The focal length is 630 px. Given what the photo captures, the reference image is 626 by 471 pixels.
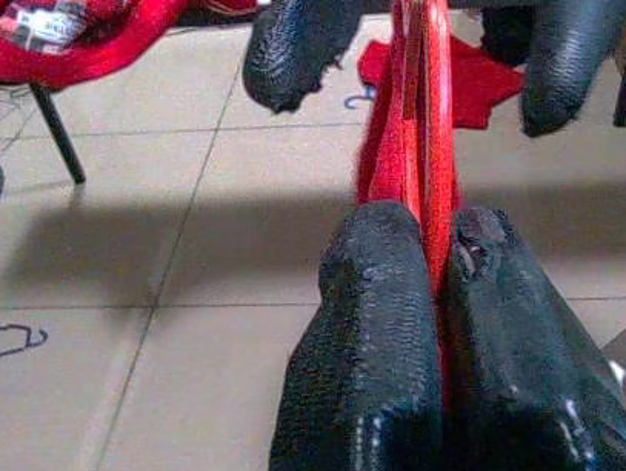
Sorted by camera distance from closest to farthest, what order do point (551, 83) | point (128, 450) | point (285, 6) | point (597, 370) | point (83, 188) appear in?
1. point (597, 370)
2. point (551, 83)
3. point (285, 6)
4. point (128, 450)
5. point (83, 188)

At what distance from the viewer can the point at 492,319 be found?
0.214 feet

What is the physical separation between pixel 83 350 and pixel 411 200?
1145 mm

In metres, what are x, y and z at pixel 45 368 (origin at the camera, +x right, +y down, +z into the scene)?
(-0.454, 0.225, 1.132)

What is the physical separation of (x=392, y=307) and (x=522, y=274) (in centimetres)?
1.6

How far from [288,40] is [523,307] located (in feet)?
0.280

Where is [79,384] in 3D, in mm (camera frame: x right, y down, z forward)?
(-387, 245, 1103)

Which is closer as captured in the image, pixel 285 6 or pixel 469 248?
pixel 469 248

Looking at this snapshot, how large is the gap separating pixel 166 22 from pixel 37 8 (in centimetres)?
9.2

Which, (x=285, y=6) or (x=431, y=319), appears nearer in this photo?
(x=431, y=319)

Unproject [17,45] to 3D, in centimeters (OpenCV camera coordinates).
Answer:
(-21.3, -13.8, 46.0)

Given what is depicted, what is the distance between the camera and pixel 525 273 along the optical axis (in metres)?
0.070

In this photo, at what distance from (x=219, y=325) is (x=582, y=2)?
1.078 m

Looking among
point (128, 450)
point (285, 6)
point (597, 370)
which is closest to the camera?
point (597, 370)

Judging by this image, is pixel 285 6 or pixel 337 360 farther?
pixel 285 6

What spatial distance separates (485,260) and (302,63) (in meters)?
0.076

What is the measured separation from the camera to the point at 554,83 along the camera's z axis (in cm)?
10.6

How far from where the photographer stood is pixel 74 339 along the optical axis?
3.826 feet

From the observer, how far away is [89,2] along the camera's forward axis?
474mm

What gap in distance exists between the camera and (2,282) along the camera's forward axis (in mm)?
1282

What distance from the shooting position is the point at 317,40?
143 millimetres

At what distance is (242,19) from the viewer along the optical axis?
51.0 centimetres

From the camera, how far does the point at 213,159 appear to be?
1.456 metres
